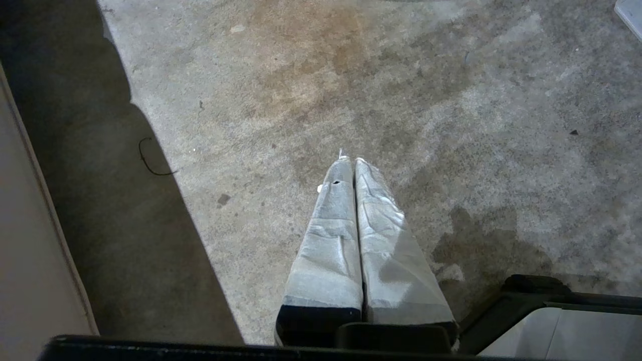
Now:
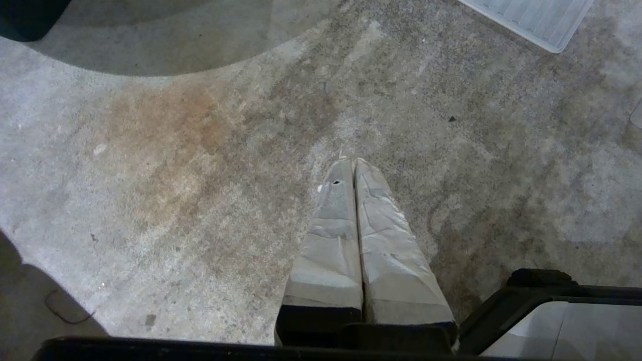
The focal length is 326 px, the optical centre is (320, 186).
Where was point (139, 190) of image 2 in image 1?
[259, 79]
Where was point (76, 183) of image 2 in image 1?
[205, 50]
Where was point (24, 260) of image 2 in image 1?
[132, 100]
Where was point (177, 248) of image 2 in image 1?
[273, 145]
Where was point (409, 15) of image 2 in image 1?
[572, 21]
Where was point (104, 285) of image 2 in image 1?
[195, 150]
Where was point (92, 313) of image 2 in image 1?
[174, 171]
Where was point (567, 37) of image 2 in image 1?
out of view
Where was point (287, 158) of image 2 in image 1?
[406, 106]
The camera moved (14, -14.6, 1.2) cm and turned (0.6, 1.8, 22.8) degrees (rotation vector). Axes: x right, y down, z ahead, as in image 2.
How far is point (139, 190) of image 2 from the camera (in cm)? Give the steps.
In image 1: (259, 79)
Lens distortion: small
Corrected for the turn = (259, 79) rotated by (-0.6, -1.8, -22.8) degrees = (212, 116)
Parallax in y = 116 − 190 = -74 px
Pixels from centre = 116 − 186 = -70 px
Depth = (focal length × move down − pixels from centre × move ahead) ÷ parallax = (326 × (-14.6) − (-70) × 1.2) ÷ (-74) = (-4759.6 − (-84)) ÷ (-74) = -4675.6 ÷ (-74) = 63.2 cm
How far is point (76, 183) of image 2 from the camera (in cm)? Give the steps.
In image 1: (205, 50)
Lens distortion: small
Corrected for the turn = (205, 50) rotated by (-0.6, -1.8, -22.8) degrees = (150, 110)
Parallax in x = 150 − 76 = 74 px
Pixels from centre = 150 − 320 = -170 px
Depth = (focal length × move right − pixels from centre × move ahead) ÷ parallax = (326 × 14 − (-170) × 1.2) ÷ 74 = (4564 − (-204)) ÷ 74 = 4768 ÷ 74 = 64.4 cm
